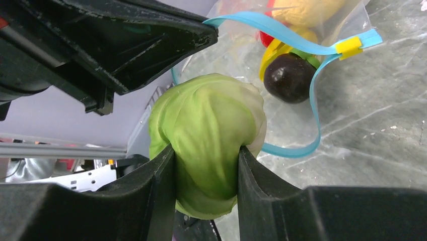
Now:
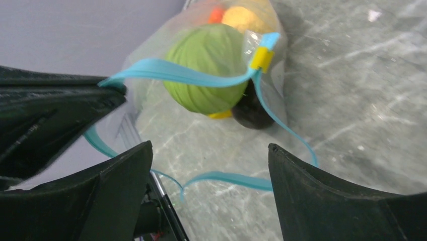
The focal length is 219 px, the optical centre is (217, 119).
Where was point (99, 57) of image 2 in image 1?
hidden
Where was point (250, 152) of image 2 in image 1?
[281, 127]
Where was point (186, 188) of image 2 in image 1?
hidden
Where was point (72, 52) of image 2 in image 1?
hidden
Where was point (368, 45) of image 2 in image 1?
[416, 33]
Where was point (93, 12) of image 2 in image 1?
out of view
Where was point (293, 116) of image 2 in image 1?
[329, 96]
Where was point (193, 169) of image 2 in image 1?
hidden
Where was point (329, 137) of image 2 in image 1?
[363, 116]
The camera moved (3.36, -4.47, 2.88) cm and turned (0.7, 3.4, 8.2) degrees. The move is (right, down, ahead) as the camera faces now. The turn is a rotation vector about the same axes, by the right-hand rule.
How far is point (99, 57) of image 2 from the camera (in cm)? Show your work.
In image 1: hidden, so can't triangulate
Depth by eye ≈ 48.2 cm
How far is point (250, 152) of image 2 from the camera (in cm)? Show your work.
In image 1: (281, 127)
Lens distortion: small
With the camera's turn undone = (281, 127) rotated by (-0.7, -3.4, -8.2) degrees = (268, 121)
Disparity in y = 121 - 152 = -31 px
Pixels from centre = 121 - 119 = 2 px
Depth = (focal length * move down - pixels from centre * move ahead) / disparity = (219 * (-4.47) - 2 * 2.88) / (-31) = (-978.93 - 5.76) / (-31) = -984.69 / (-31) = 31.8 cm
